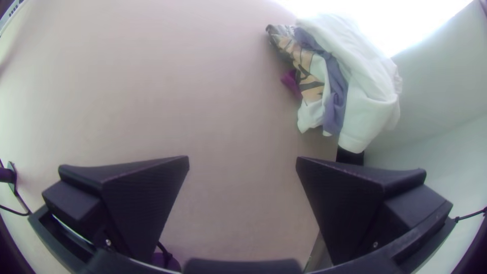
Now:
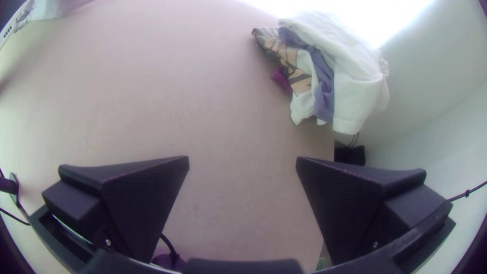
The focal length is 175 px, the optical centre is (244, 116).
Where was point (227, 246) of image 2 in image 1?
[219, 248]
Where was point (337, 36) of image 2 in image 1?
[356, 46]
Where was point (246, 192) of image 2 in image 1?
[244, 198]
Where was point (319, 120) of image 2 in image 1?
[325, 131]
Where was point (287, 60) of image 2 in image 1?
[301, 64]
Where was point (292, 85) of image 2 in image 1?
[303, 92]
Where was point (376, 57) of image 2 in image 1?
[392, 72]
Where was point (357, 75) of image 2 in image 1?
[371, 93]
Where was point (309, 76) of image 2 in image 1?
[321, 84]
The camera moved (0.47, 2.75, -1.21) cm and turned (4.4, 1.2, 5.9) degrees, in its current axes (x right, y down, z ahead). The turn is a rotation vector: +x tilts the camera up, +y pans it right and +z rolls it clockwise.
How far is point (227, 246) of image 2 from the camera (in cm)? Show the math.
Same point in image 1: (219, 248)
Lens distortion: too large to triangulate
Depth ≈ 19.5 cm
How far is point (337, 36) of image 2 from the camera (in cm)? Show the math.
Same point in image 1: (356, 46)
Lens distortion: too large to triangulate
Depth ≈ 26.7 cm
